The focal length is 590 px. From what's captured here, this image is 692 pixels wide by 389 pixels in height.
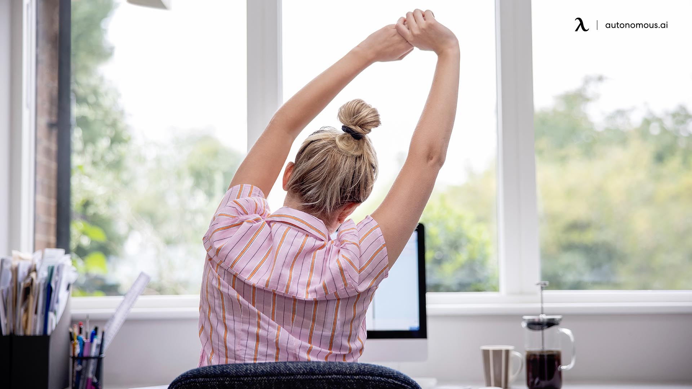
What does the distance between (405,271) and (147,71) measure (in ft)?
4.08

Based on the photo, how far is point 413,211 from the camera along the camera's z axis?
859 mm

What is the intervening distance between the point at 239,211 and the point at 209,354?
0.22 meters

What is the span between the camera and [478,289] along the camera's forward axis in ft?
6.80

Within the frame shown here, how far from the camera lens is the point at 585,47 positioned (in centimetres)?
214

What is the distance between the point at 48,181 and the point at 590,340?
198 cm

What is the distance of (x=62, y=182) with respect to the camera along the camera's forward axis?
7.16 feet

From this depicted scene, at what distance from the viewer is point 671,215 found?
2076 mm

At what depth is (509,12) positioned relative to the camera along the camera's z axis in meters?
2.10

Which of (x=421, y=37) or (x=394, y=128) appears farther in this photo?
(x=394, y=128)

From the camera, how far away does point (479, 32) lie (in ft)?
7.04

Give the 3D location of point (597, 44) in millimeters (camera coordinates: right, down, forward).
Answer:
(914, -548, 2137)

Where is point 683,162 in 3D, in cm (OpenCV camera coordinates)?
(120, -11, 209)

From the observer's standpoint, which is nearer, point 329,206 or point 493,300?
point 329,206

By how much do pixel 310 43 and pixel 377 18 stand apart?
0.88 ft

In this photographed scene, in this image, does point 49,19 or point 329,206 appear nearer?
point 329,206

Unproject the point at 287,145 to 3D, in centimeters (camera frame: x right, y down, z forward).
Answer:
(-11, -9, 110)

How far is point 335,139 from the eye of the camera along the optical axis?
37.3 inches

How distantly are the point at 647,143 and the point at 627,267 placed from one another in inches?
17.6

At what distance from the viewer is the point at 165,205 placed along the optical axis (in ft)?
7.04

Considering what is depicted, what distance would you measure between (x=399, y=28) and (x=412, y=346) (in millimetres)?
935
